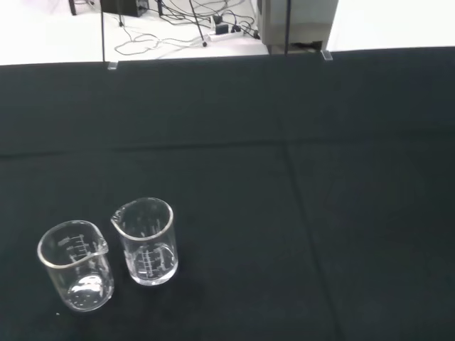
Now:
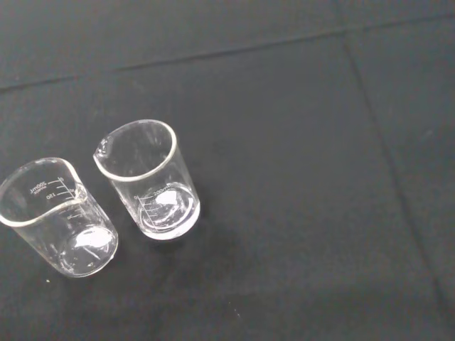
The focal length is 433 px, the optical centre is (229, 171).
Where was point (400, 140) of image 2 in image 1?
[318, 225]
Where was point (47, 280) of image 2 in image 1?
[57, 313]
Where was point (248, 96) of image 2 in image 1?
[213, 182]
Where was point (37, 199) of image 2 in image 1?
[61, 249]
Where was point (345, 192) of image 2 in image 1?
[280, 259]
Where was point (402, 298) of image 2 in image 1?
[314, 332]
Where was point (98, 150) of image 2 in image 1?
[113, 216]
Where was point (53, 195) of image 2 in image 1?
[72, 247]
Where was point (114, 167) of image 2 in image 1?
[125, 229]
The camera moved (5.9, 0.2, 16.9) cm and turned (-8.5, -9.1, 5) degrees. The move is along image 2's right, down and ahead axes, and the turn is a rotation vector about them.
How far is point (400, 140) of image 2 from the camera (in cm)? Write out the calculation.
Match in image 1: (318, 225)
Lens distortion: small
With the camera's turn undone = (318, 225) rotated by (8.5, 9.1, -5) degrees = (394, 150)
Shift in y = 150 - 140 = 10 px
Pixels from centre = 150 - 171 = -21 px
Depth = (focal length * move down - pixels from centre * move ahead) / shift = (433 * 0.2 - (-21) * 16.9) / 10 = (86.6 - (-354.9)) / 10 = 441.5 / 10 = 44.1 cm
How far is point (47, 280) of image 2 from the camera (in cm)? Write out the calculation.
Match in image 1: (57, 313)
Lens distortion: small
With the camera's turn undone = (57, 313) rotated by (8.5, 9.1, -5) degrees = (146, 250)
Shift in x = 146 - 47 = 99 px
Pixels from centre = 146 - 229 = -83 px
Depth = (focal length * move right - pixels from centre * move ahead) / shift = (433 * 5.9 - (-83) * 16.9) / 99 = (2554.7 - (-1402.7)) / 99 = 3957.4 / 99 = 40.0 cm
